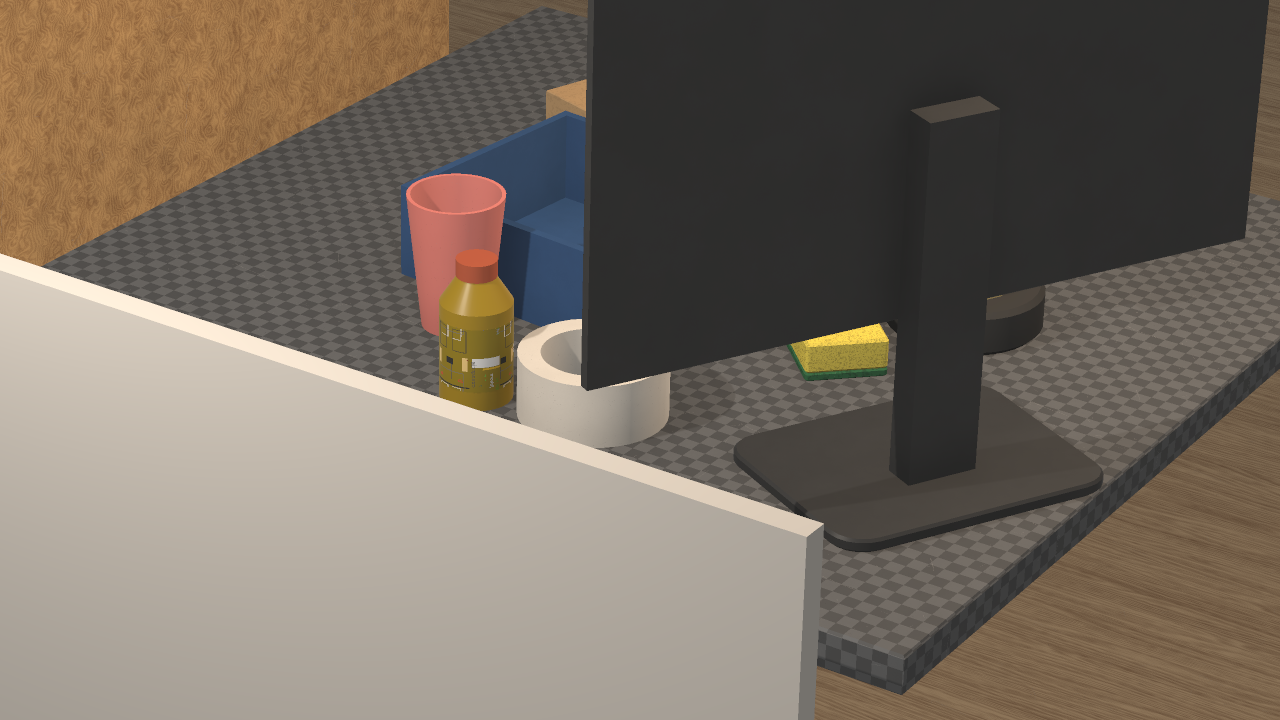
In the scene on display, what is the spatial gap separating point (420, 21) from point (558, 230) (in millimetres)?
539

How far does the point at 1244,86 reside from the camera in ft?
8.879

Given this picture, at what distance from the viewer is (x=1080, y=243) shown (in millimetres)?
2690

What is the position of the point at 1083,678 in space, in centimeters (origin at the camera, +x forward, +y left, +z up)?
(394.6, -45.1, -32.4)

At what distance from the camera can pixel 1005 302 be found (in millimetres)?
2872

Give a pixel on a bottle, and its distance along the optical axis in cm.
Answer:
[476, 334], 274.5 cm

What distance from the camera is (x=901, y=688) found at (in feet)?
8.174

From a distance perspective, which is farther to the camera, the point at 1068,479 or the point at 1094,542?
the point at 1094,542

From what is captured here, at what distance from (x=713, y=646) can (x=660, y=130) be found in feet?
1.117

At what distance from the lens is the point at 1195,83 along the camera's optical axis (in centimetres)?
268.2

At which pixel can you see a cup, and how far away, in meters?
(450, 231), 2.828 meters

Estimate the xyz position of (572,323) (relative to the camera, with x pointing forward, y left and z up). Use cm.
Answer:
(279.4, 4.9, 2.6)

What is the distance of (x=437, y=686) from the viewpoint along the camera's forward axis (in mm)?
2507

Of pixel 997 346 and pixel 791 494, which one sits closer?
pixel 791 494

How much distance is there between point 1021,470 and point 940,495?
70 millimetres

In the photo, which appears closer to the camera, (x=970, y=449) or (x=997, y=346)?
(x=970, y=449)

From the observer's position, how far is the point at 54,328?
2583 millimetres

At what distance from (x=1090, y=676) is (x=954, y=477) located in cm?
131.6

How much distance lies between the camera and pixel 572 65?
3358 mm
